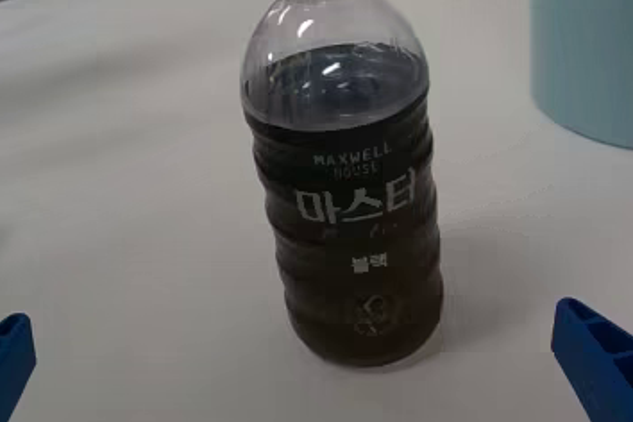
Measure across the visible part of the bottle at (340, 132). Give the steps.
True size ≈ 6.3 cm
Edge pixels: (253, 138), (428, 127)
Size in the image = √((428 − 253)² + (138 − 127)²) = 175 px
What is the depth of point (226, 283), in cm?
35.4
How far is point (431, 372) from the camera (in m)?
0.29
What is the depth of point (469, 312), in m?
0.31
